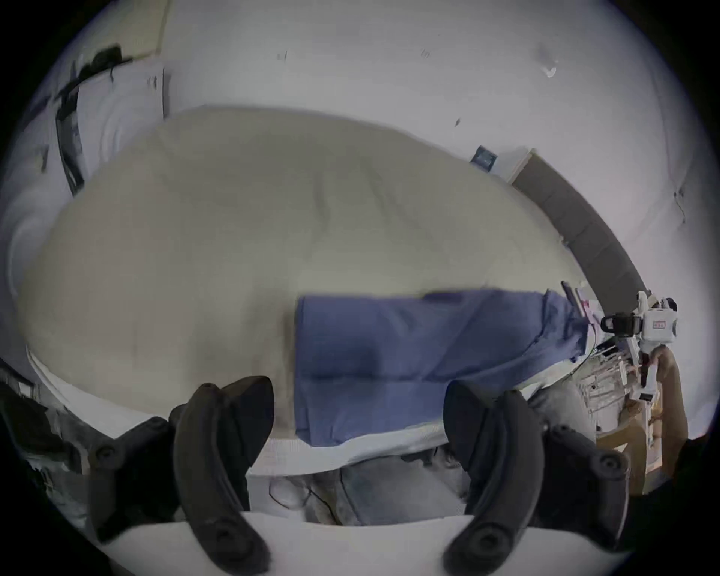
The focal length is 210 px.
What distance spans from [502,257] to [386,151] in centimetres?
47.9

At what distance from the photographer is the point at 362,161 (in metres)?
0.485

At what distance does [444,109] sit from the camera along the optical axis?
831 millimetres

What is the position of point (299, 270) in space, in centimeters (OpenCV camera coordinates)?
(-7.5, -2.3, 25.5)

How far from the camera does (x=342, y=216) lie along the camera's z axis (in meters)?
0.332

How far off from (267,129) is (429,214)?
545 millimetres

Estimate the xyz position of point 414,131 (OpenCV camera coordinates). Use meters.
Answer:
(0.300, -0.873, 0.947)

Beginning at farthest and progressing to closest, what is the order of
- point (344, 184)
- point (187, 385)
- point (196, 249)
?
point (344, 184) → point (196, 249) → point (187, 385)

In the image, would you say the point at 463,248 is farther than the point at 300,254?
Yes

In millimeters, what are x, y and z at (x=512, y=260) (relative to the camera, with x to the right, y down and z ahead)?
(391, -72, 457)

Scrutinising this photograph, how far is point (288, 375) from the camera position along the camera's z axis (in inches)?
7.38

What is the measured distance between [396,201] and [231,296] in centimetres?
35.0

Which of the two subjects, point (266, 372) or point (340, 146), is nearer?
point (266, 372)

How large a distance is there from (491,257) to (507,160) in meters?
1.273

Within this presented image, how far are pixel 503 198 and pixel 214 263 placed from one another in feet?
3.506

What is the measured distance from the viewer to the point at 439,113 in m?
0.850

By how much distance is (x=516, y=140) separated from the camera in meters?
0.933

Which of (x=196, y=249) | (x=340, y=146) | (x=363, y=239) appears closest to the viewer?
(x=196, y=249)

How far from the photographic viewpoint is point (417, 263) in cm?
32.7

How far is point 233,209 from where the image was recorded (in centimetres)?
27.5

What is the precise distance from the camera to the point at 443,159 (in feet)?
2.640
